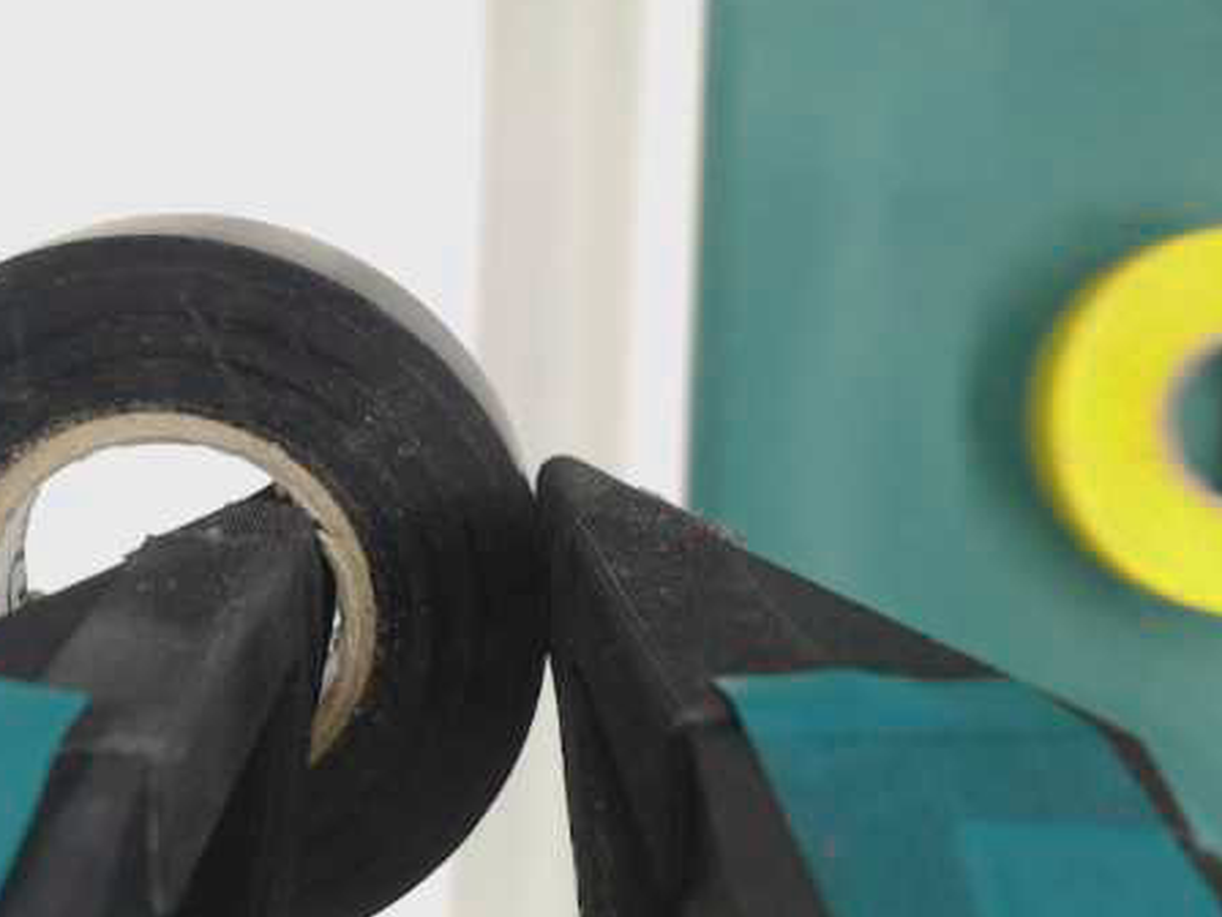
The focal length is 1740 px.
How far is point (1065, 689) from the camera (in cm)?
35.6
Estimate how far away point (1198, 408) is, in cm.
35.2
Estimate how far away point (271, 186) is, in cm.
36.3
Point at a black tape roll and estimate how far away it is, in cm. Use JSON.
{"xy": [233, 334], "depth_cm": 14.1}
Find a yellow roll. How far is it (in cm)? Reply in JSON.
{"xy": [1201, 293], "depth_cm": 33.5}
